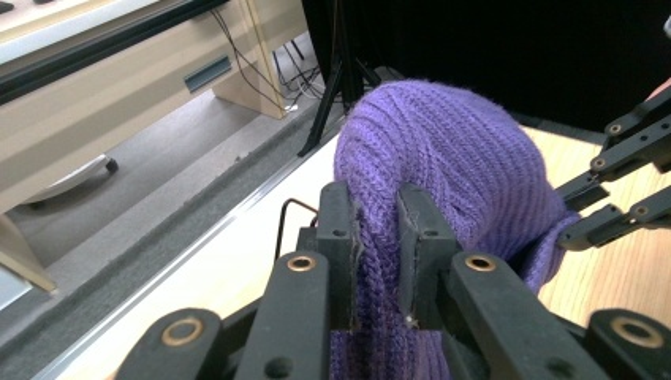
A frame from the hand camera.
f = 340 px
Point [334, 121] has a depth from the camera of 167 cm.
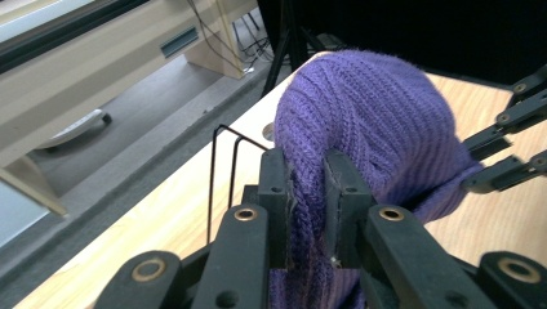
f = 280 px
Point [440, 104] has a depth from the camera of 14 cm.
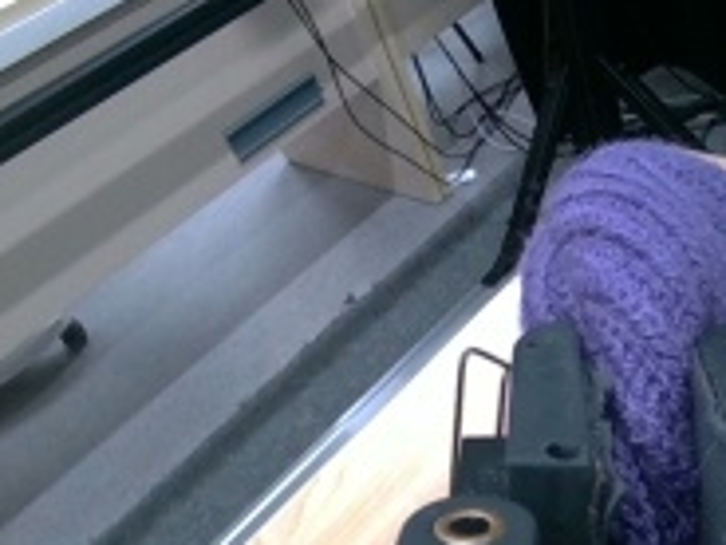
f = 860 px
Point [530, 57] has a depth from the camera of 187 cm.
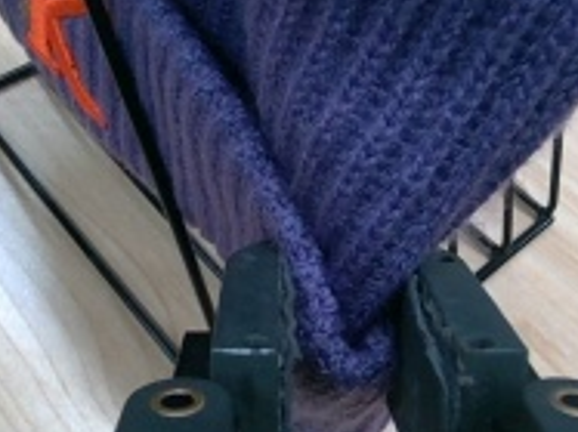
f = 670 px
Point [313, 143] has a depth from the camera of 8 cm.
